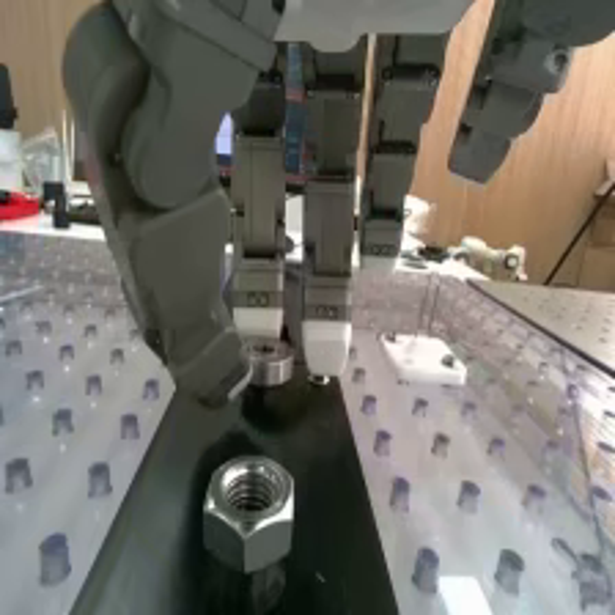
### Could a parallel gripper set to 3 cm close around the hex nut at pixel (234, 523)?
Yep.

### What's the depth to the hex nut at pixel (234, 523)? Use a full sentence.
The z-distance from the camera to the hex nut at pixel (234, 523) is 7 cm.

